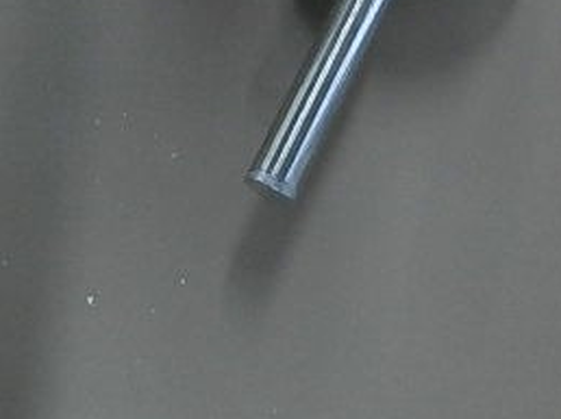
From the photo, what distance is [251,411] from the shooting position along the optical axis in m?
0.40

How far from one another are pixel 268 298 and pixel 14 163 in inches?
4.51

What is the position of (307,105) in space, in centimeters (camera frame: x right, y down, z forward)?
(0.9, -3.6, 35.4)

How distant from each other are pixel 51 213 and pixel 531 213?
19.1cm

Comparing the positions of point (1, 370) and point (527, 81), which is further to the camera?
point (527, 81)

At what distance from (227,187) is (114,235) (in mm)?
49

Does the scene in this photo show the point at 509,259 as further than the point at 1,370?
Yes

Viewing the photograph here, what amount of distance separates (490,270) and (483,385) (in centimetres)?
4.5

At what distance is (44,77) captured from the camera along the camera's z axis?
39.5cm

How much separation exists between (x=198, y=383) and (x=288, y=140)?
109mm

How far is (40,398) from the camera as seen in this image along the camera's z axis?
1.275 feet

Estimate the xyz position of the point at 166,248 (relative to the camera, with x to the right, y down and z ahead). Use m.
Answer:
(-0.045, 0.016, 0.398)

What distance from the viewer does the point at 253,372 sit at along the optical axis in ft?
1.31

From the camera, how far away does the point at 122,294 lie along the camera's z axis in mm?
395

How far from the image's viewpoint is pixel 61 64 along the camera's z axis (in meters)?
0.40

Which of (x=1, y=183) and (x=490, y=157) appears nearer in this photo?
(x=1, y=183)

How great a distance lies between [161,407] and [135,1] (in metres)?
0.16

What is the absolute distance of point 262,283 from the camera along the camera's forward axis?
40.3 cm

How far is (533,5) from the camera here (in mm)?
423

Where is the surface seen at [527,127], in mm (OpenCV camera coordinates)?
(98, -34, 420)

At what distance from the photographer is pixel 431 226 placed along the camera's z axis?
413mm
